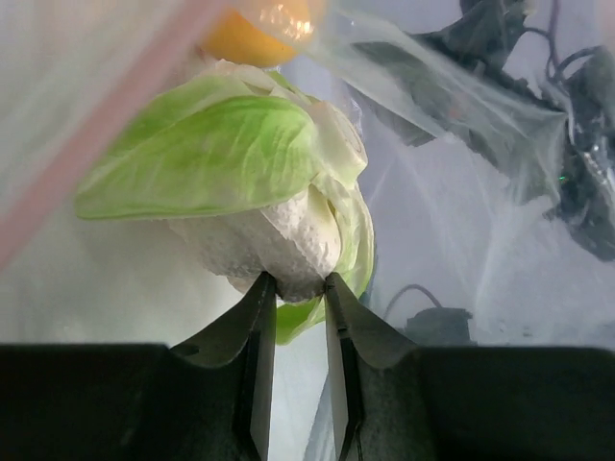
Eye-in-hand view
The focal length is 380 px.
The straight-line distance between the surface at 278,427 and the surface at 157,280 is 16.9 cm.
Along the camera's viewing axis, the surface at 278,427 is 27.4 cm out.
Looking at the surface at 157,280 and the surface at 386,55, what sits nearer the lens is the surface at 157,280.
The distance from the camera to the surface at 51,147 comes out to 12.2 cm.
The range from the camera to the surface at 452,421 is 3.1 cm.
